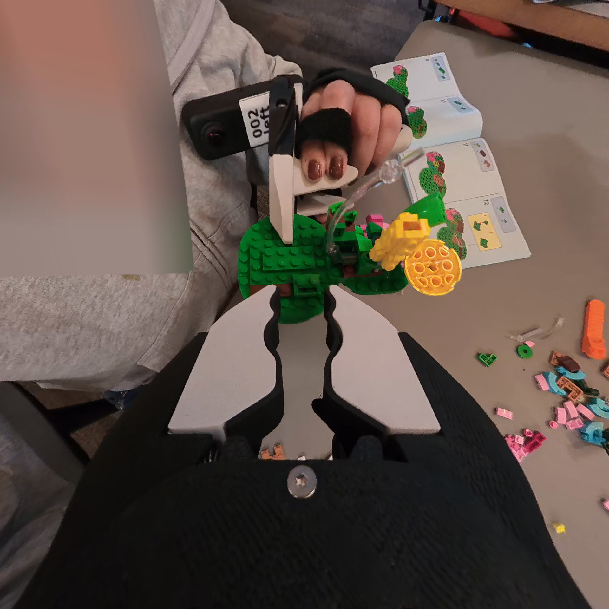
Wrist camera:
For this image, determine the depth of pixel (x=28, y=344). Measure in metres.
0.176

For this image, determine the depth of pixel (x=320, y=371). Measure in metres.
0.318

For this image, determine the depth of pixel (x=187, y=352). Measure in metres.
0.086

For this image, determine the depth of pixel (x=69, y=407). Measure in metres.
0.433

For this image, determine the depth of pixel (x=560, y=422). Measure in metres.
0.281

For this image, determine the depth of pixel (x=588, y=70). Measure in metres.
0.404

